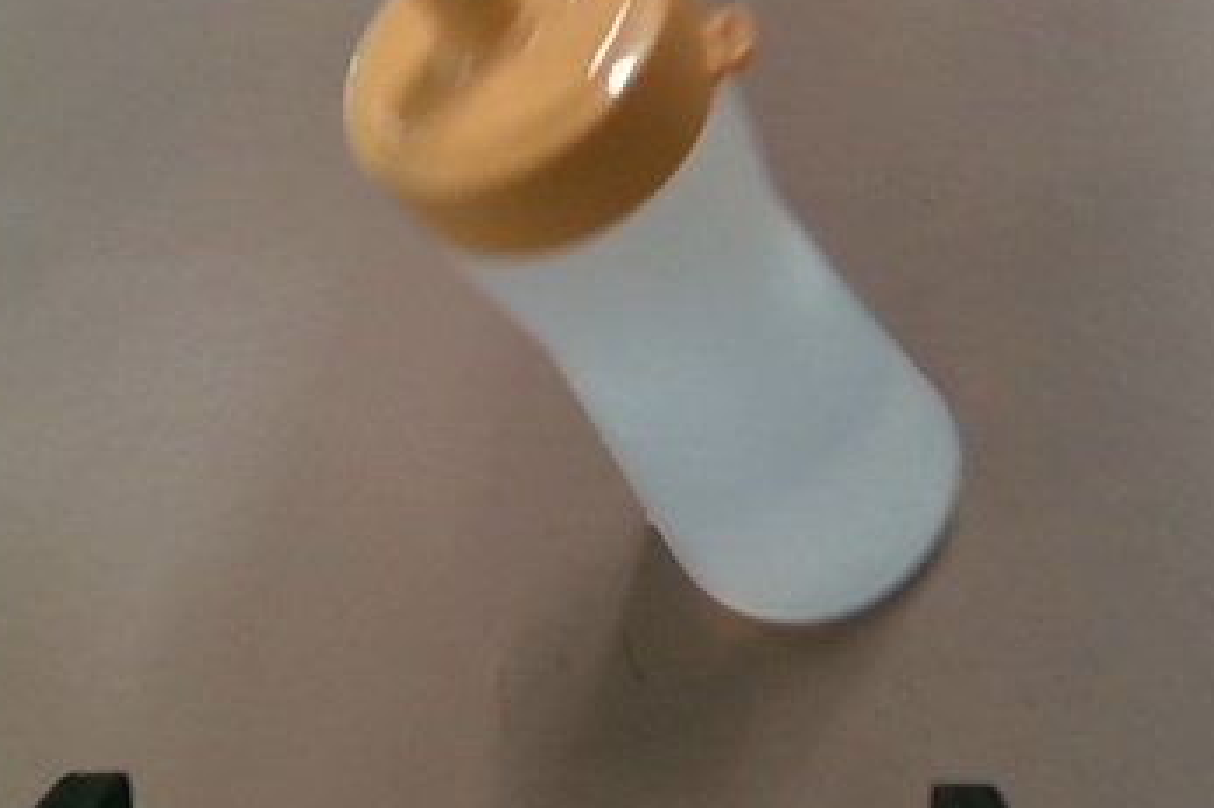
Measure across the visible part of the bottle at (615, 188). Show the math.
Actual span: about 5.0 cm
Edge pixels: (488, 291), (737, 92)
Apparent span = sqrt((737 - 488)^2 + (291 - 92)^2) = 319 px
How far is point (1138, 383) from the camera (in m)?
0.294
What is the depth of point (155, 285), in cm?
44.4
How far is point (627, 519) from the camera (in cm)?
32.8
